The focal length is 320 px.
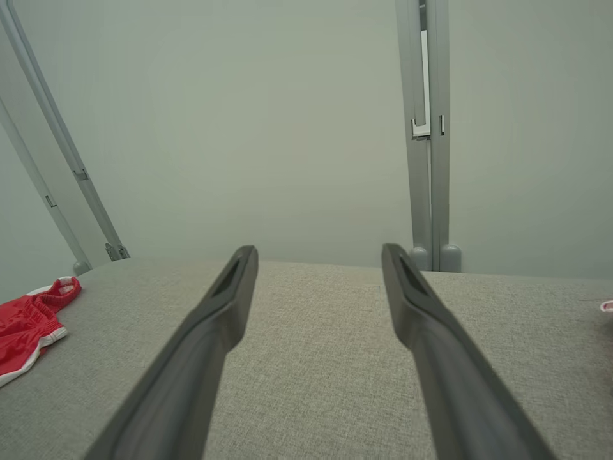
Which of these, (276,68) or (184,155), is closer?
(276,68)

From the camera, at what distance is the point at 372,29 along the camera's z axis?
18.86 inches

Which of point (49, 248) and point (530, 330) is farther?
point (49, 248)

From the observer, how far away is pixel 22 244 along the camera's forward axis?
0.714 m

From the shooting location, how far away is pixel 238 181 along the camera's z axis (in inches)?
26.98

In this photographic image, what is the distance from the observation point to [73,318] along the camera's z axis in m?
0.387

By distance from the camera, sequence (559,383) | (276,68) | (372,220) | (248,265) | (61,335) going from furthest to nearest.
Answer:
(372,220), (276,68), (61,335), (559,383), (248,265)

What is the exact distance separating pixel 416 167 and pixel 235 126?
0.359 meters

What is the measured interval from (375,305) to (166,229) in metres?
0.683

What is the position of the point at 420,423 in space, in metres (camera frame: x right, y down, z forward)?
(0.072, 0.122, 0.195)

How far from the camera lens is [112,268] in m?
0.521

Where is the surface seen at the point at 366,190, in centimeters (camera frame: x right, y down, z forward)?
(11.6, -7.6, 59.9)

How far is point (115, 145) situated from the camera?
75.9cm

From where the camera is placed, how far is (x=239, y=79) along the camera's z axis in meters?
0.586

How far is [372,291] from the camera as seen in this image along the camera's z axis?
0.333 m

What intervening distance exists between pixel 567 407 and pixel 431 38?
0.482 metres

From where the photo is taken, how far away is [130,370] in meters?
0.283

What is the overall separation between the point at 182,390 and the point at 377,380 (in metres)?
0.199

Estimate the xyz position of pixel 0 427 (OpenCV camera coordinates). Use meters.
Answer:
(-0.260, 0.168, 0.250)

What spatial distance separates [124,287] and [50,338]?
4.54 inches

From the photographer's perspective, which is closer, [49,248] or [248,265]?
[248,265]

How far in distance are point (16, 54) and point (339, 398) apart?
1026 mm

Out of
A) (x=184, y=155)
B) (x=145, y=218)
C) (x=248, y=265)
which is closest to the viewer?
(x=248, y=265)
